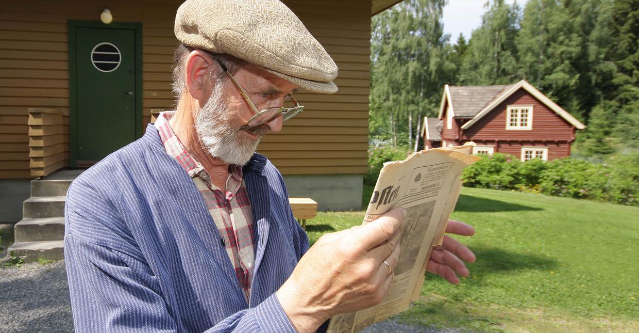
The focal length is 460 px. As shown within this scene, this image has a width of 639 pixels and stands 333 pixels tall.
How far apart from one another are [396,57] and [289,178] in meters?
33.1

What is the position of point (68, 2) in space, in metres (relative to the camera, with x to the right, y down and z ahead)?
(-4.26, -2.78, 7.77)

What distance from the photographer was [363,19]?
899cm

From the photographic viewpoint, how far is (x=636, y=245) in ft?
28.1

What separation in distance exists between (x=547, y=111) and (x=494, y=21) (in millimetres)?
19401

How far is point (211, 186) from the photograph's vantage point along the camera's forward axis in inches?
57.6

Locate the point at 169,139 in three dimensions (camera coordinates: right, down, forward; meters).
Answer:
(-0.47, -0.09, 1.45)

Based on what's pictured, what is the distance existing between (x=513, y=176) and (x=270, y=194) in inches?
715

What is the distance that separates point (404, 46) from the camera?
1522 inches

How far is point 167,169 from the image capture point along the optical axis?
1.29 m

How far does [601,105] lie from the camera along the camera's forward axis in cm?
4200

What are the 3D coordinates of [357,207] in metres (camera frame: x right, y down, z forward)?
(0.79, 0.83, 9.37)

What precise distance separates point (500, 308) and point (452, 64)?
39.0 metres

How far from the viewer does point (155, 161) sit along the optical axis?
1.30 m

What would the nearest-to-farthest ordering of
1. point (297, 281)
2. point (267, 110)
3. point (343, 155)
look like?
point (297, 281), point (267, 110), point (343, 155)

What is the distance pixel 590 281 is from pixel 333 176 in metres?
4.79

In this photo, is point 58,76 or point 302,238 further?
point 58,76

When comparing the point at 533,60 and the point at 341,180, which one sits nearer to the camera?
the point at 341,180

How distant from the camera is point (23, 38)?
7703mm

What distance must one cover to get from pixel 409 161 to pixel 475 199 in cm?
1314

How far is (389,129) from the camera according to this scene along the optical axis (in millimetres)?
47875

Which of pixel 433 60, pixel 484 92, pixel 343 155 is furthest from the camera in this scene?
pixel 433 60
